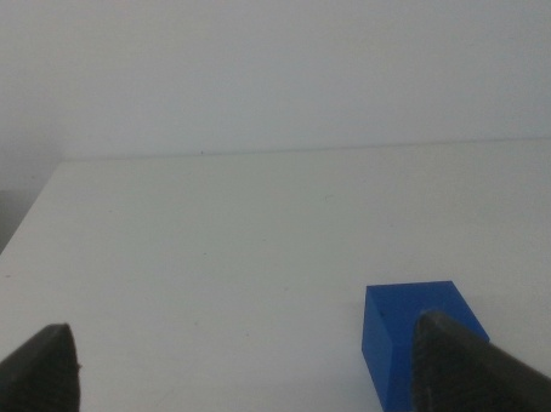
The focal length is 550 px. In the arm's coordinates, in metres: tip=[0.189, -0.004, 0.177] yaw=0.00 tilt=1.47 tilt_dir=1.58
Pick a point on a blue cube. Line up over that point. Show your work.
Blue cube: at (398, 324)
Spot straight below the gripper: below the image
Offset right in the image ≈ 0.078 m
Offset up in the image ≈ 0.139 m
Image right, in the arm's axes = (cos(yaw), sin(yaw)) = (cos(0.00), sin(0.00)) = (1.000, 0.000)
Image up, in the arm's axes = (-sin(yaw), cos(yaw)) = (0.000, 1.000)
Move = offset right × image right + offset up × image up = 0.078 × (1.000, 0.000) + 0.139 × (0.000, 1.000) = (0.078, 0.139) m
Goal = tip + move = (0.189, -0.004) + (0.078, 0.139) = (0.267, 0.135) m
Length of the move = √(0.078² + 0.139²) = 0.159 m
Lined up before the move (within 0.02 m)? 0.159 ≥ 0.02, so no
